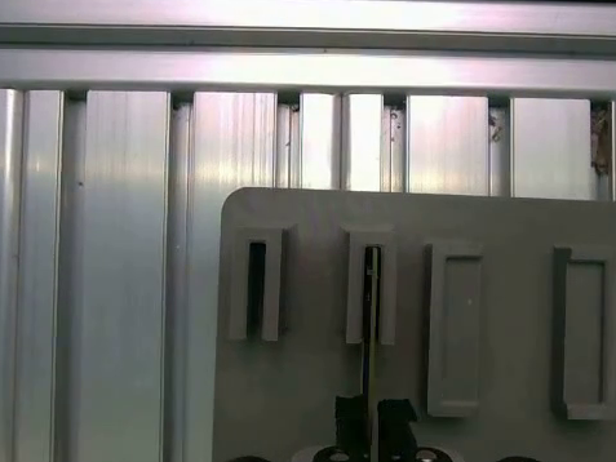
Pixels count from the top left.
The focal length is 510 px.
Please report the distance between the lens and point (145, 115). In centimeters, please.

19.3 centimeters.

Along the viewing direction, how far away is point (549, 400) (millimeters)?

178 millimeters.

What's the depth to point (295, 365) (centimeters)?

18.2 centimeters.

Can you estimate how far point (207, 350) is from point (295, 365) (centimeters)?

3.3 centimeters.

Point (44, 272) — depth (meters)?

0.193 meters.

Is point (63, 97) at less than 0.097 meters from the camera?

No.

